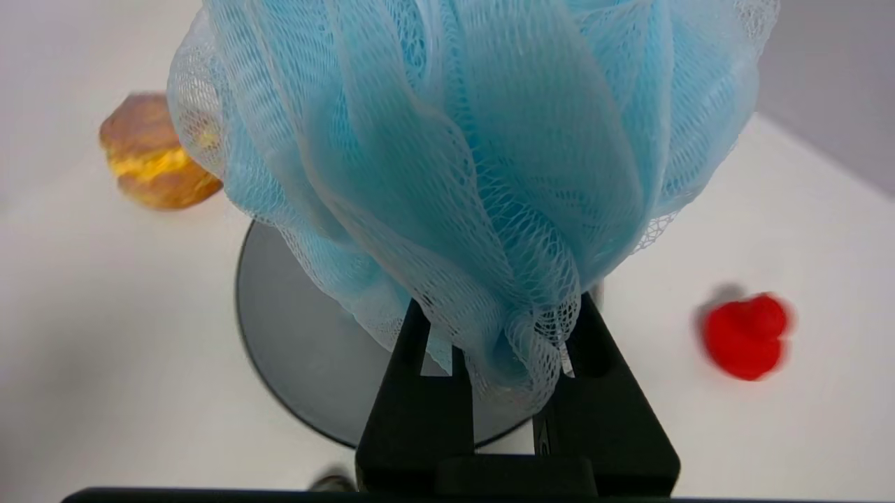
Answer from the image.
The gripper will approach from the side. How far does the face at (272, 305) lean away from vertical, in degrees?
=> 83
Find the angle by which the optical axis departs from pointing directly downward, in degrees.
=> 28
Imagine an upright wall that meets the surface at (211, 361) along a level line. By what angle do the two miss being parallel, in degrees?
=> 90
